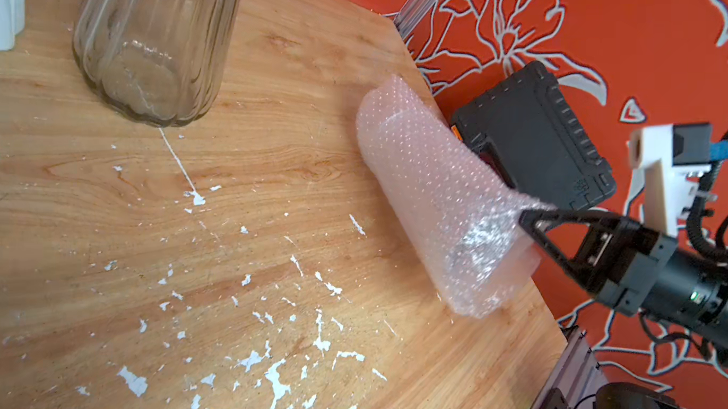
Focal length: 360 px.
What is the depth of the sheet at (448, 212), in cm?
39.9
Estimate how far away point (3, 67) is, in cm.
24.7
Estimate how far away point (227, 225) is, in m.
0.31
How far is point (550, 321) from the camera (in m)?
0.63
